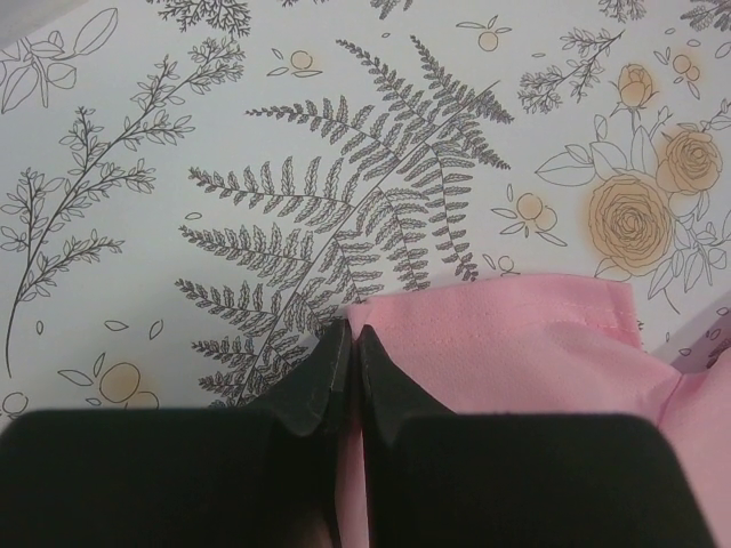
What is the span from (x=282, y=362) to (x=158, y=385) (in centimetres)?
4.0

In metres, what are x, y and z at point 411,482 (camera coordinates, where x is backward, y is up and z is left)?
(-0.032, -0.015, -0.004)

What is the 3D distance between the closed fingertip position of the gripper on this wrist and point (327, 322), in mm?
10

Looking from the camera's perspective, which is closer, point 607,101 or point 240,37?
point 240,37

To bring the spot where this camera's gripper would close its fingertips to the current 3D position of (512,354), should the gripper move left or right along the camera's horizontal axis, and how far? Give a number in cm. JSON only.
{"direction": "right", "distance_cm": 5.6}

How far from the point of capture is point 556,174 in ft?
0.56

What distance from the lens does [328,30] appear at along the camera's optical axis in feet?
0.53

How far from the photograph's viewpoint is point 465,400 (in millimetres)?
156

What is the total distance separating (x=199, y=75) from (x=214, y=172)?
34mm

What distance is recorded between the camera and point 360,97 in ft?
0.53

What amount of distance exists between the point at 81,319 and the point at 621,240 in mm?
196

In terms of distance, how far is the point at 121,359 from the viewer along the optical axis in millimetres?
141

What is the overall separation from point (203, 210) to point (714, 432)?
0.655 ft

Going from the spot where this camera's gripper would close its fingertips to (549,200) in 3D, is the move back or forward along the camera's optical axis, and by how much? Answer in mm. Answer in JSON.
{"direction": "forward", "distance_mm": 21}

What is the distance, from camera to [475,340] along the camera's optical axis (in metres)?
0.16

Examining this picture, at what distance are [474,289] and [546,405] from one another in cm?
4.8

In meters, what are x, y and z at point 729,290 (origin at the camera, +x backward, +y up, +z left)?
(-0.182, -0.005, -0.153)

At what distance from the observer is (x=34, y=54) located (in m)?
0.14

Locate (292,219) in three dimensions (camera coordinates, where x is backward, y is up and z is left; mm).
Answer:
(-153, 20, 22)

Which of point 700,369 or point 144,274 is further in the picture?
point 700,369

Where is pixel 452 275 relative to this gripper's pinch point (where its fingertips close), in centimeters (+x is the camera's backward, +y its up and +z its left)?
(-1.2, 1.9, -3.6)

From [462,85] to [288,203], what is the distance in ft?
0.26

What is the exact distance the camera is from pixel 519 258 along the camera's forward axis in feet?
0.55

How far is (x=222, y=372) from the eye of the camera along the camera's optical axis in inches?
5.74
